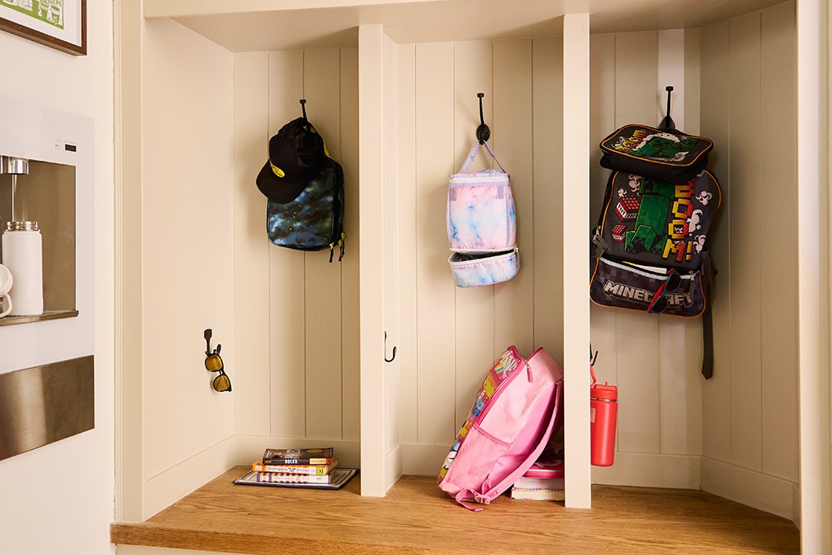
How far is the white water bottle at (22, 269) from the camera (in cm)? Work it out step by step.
Opposite edges: (21, 221), (23, 317)
Actual size ~ 20.7 cm
Size in the image = sqrt((23 - 21)**2 + (317 - 221)**2) = 96 px
Focal length ~ 940 px
Depth = focal length * actual size / size in the image = 940 * 20.7 / 96 = 202.7 cm
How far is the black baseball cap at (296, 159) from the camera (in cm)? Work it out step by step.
Opposite edges: (318, 132), (260, 192)
Actual size ~ 25.3 cm
Size in the image = sqrt((318 - 260)**2 + (192 - 132)**2) = 83 px
Depth = focal length * actual size / size in the image = 940 * 25.3 / 83 = 286.5 cm
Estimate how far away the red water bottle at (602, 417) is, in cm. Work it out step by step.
Opposite edges: (591, 367), (591, 464)
Actual size ~ 27.7 cm
Size in the image = 464 - 367 = 97 px
Depth = focal length * actual size / size in the image = 940 * 27.7 / 97 = 268.4 cm
